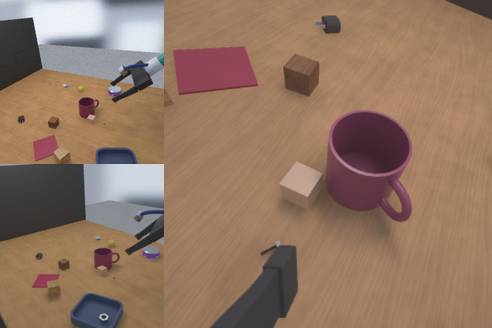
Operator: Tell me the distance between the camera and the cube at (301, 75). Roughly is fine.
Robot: 35 cm
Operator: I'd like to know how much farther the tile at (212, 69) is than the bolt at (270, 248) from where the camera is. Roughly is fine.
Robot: 15 cm
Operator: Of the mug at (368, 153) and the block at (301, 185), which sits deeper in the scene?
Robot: The mug
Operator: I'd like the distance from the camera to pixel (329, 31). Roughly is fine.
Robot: 48 cm
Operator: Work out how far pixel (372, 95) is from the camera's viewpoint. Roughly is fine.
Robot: 39 cm
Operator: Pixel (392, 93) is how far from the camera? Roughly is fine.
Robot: 40 cm
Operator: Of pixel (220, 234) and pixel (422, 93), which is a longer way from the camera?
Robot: Pixel (422, 93)
